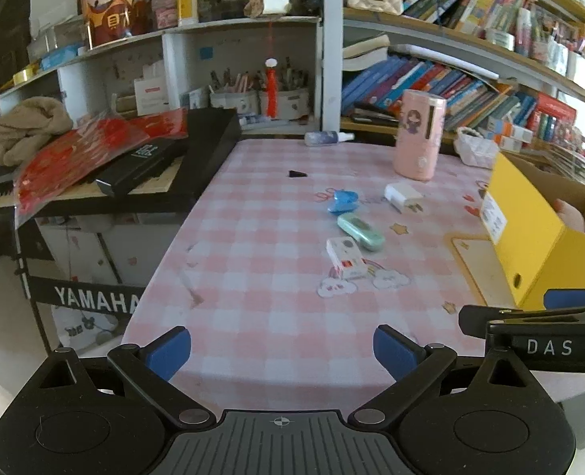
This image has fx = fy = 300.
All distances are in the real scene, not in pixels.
- the point at 277,337 to the point at 261,25 straight line: 83 cm
- viewer distance to the point at 89,232: 97 cm
- camera depth of the point at 399,154: 54 cm
- depth of the point at 377,385: 22 cm
- camera distance difference the point at 261,25 vs the point at 538,227: 44 cm
- depth at the point at 179,269: 33 cm
- the point at 277,337 z distance from camera: 26 cm
